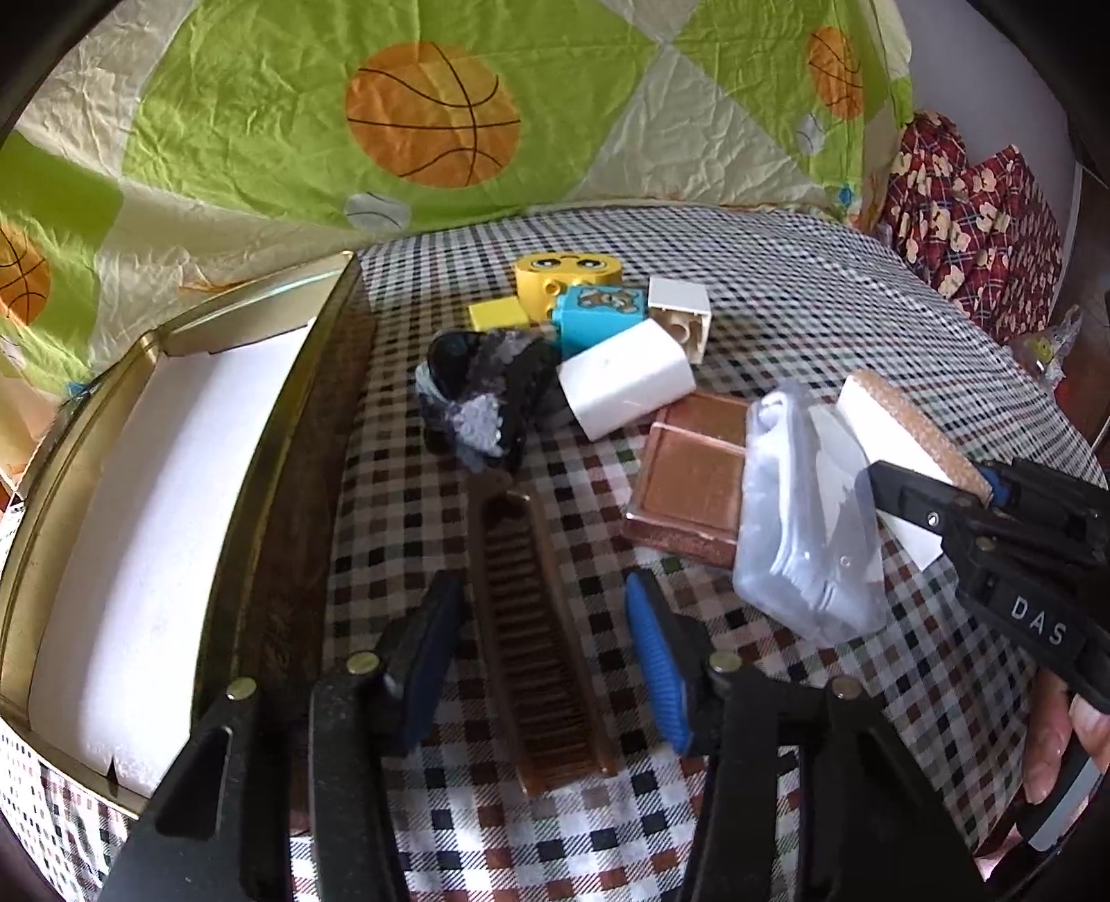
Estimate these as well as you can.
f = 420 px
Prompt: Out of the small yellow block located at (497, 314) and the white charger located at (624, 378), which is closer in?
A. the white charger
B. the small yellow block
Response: A

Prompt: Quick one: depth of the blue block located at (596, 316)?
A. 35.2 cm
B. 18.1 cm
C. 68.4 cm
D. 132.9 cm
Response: B

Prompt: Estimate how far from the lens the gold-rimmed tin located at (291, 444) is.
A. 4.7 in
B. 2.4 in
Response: A

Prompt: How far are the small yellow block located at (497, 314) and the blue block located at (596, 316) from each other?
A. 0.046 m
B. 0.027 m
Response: A

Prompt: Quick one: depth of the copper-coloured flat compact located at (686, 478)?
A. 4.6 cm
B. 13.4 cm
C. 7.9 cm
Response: B

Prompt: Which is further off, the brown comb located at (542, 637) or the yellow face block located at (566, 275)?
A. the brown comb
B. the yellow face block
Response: B

